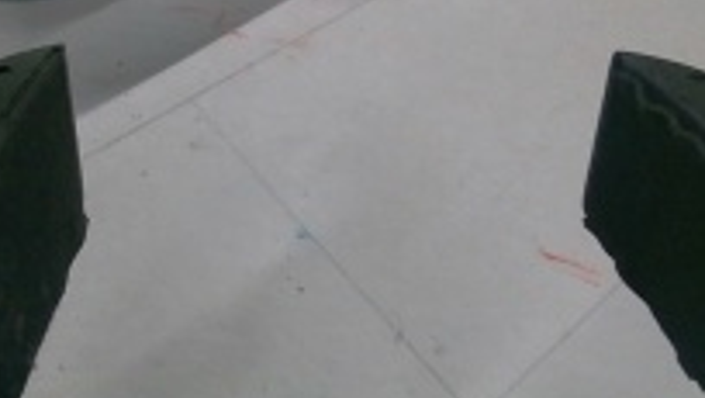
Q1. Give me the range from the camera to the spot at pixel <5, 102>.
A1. 85mm

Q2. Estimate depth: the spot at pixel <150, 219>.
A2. 154mm

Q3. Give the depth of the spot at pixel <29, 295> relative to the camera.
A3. 86mm

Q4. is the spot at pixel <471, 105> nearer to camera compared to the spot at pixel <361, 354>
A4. no

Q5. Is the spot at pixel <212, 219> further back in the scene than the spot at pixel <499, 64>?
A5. no

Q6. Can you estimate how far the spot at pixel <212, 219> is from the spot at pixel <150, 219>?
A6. 13mm

